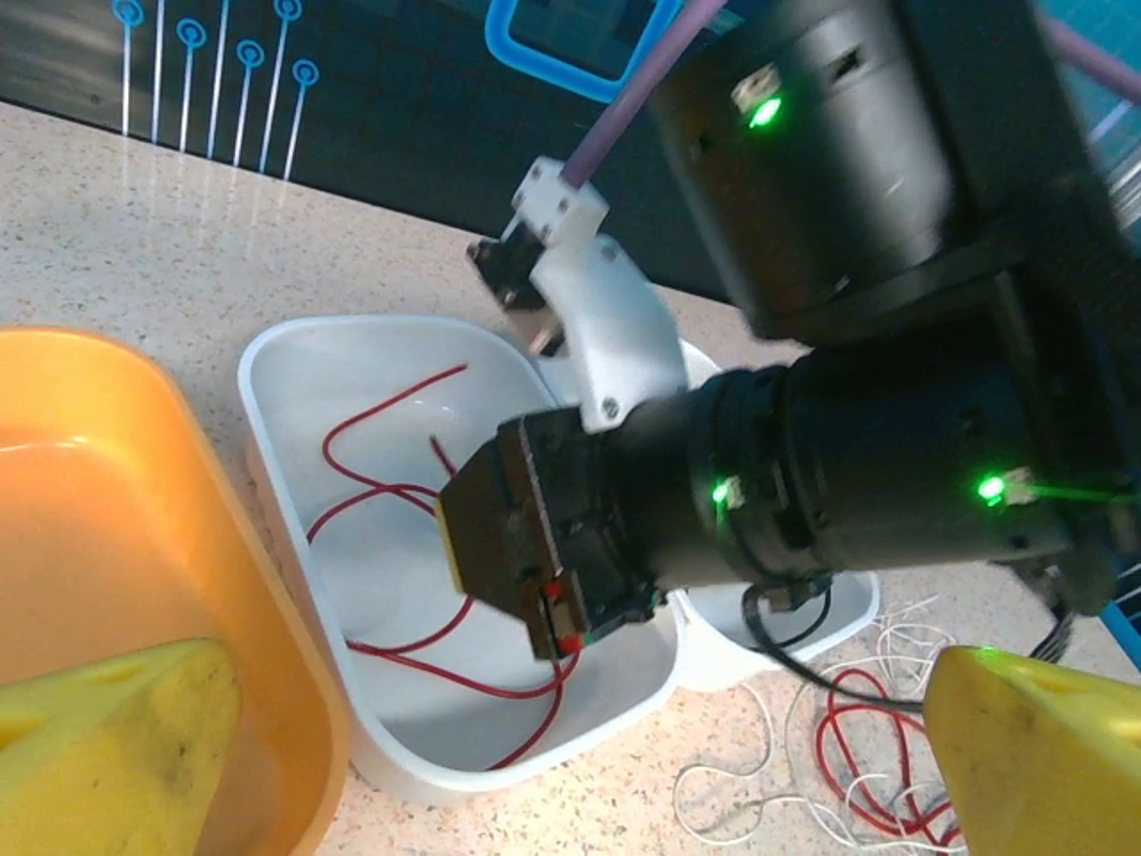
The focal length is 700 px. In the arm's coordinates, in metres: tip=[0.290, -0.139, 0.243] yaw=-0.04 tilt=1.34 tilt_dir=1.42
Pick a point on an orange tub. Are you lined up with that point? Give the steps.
Orange tub: at (107, 482)
Where the gripper would land if it went straight down: below the picture
Error right in the picture ≈ -0.135 m
Error up in the picture ≈ 0.169 m
Picture right, in the arm's axes = (cos(yaw), sin(yaw)) = (cos(-0.04), sin(-0.04)) = (0.999, -0.040)
Picture up, in the arm's axes = (-sin(yaw), cos(yaw)) = (0.040, 0.999)
Move = error right × picture right + error up × picture up = -0.135 × (0.999, -0.040) + 0.169 × (0.040, 0.999) = (-0.128, 0.174) m
Goal = tip + move = (0.290, -0.139) + (-0.128, 0.174) = (0.162, 0.035) m
Distance to move = √((-0.128)² + 0.174²) = 0.216 m
Lined up (within 0.02 m)? 0.216 ≥ 0.02, so no
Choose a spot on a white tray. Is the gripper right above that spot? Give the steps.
White tray: at (286, 384)
Where the gripper would land if it went straight down: below the picture
Error right in the picture ≈ -0.081 m
Error up in the picture ≈ 0.240 m
Picture right, in the arm's axes = (cos(yaw), sin(yaw)) = (cos(-0.04), sin(-0.04)) = (0.999, -0.040)
Picture up, in the arm's axes = (-sin(yaw), cos(yaw)) = (0.040, 0.999)
Move = error right × picture right + error up × picture up = -0.081 × (0.999, -0.040) + 0.240 × (0.040, 0.999) = (-0.071, 0.243) m
Goal = tip + move = (0.290, -0.139) + (-0.071, 0.243) = (0.219, 0.104) m
Distance to move = √((-0.071)² + 0.243²) = 0.253 m
Lined up (within 0.02 m)? 0.253 ≥ 0.02, so no
